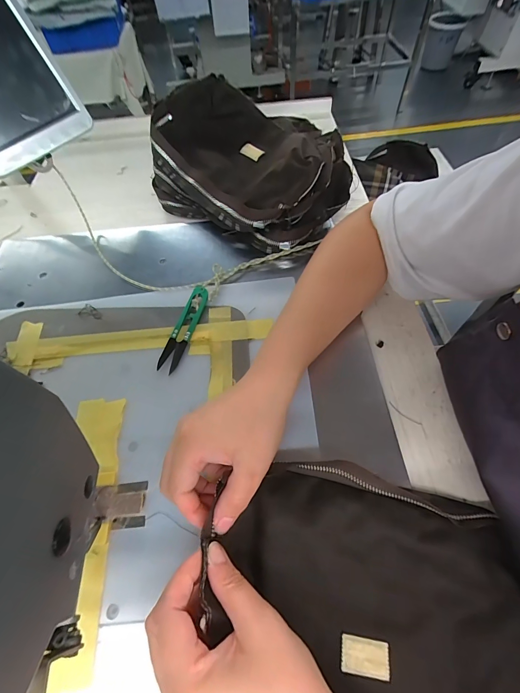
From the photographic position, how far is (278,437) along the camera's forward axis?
234 millimetres

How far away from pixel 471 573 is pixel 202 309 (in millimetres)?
320

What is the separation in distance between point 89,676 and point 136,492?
0.11 metres

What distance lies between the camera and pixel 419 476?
0.898ft

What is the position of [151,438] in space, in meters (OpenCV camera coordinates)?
(-0.099, 0.085, 0.296)

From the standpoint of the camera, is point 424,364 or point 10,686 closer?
point 10,686

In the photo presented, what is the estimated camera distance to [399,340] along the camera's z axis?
34.6 centimetres

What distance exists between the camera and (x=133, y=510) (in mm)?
261

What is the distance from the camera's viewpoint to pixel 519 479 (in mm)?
211

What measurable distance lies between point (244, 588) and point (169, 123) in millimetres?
553

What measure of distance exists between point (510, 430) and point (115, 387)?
0.33 meters

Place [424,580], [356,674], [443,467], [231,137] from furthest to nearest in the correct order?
1. [231,137]
2. [443,467]
3. [424,580]
4. [356,674]

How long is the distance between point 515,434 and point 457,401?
0.175 feet

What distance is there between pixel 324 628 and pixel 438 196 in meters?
0.33

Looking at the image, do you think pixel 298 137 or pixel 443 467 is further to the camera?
pixel 298 137

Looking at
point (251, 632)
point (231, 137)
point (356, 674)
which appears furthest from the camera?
point (231, 137)

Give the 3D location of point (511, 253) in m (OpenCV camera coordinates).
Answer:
(0.178, -0.066, 0.228)

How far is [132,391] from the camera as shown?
1.043 feet

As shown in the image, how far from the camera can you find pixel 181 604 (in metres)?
0.18

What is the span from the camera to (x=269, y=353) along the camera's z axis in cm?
27.5

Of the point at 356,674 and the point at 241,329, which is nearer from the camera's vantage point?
the point at 356,674

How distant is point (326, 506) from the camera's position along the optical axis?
23.9cm

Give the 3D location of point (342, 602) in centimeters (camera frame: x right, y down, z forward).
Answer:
(5.6, 17.2, 21.7)
